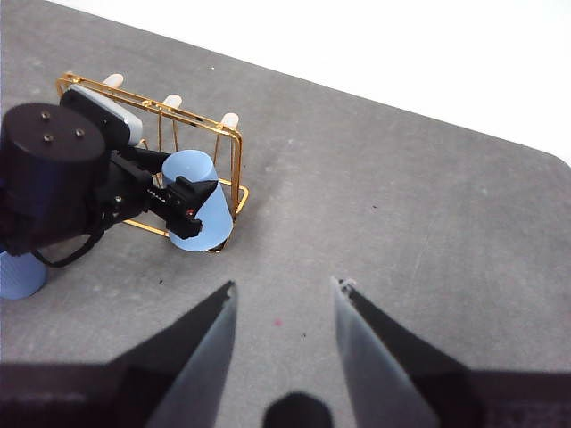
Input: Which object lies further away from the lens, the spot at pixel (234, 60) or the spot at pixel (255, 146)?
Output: The spot at pixel (234, 60), by depth.
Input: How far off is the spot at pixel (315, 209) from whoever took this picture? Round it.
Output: Maybe 63 centimetres.
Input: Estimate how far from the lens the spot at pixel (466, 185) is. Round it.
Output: Roughly 72 centimetres from the viewpoint.
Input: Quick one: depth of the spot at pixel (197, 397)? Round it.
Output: 9 centimetres.
